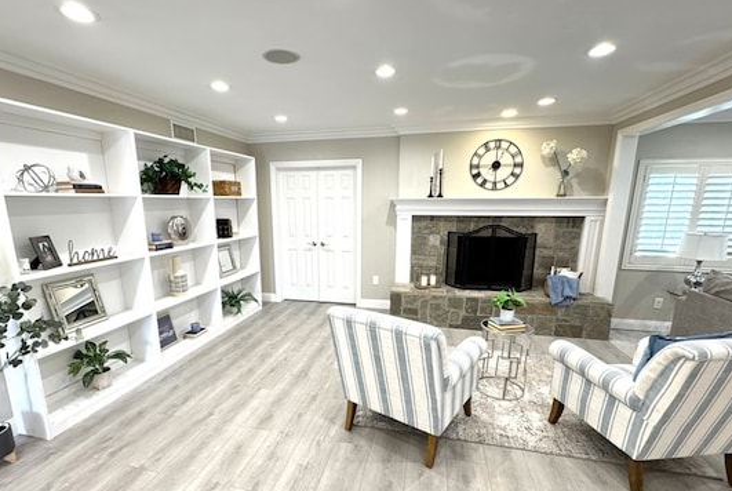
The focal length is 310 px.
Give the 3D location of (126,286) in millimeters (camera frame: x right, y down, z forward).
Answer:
(-2182, 368, 2623)

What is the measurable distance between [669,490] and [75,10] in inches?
156

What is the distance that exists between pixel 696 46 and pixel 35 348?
173 inches

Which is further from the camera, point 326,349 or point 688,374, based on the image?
point 326,349

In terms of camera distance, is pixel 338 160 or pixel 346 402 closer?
pixel 346 402

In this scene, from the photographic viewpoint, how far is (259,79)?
236 cm

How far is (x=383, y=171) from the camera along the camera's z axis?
4.31 m

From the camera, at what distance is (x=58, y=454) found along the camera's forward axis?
1.78 m

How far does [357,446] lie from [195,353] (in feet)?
6.67

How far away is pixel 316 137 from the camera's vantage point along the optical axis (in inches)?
170

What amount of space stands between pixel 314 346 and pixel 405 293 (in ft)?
4.29

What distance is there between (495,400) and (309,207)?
3332 millimetres

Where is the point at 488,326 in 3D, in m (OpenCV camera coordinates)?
(0.95, 0.64, 2.57)

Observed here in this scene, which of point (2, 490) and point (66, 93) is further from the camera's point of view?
point (66, 93)

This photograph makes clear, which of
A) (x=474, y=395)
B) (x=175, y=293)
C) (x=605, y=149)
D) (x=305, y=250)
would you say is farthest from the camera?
(x=305, y=250)

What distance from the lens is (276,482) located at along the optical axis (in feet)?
5.60

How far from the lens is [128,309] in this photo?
8.65ft

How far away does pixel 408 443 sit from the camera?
2.07 metres

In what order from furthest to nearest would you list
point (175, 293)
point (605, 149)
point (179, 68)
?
1. point (605, 149)
2. point (175, 293)
3. point (179, 68)

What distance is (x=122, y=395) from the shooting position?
2351mm

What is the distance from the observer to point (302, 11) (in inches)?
59.9

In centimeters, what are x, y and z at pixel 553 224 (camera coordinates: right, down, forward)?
(225, -26, 401)

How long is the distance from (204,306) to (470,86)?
142 inches
